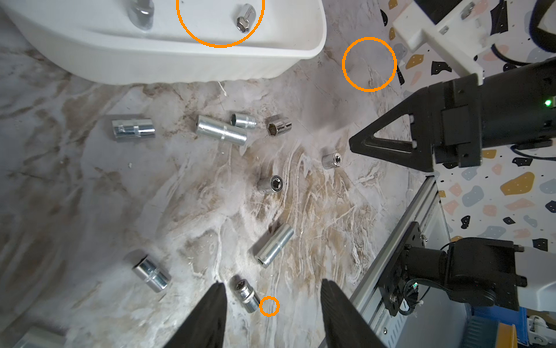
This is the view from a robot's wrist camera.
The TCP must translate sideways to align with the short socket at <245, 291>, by 27 millimetres left.
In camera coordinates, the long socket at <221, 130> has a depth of 181 millimetres.
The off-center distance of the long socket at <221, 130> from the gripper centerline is 50 millimetres left.
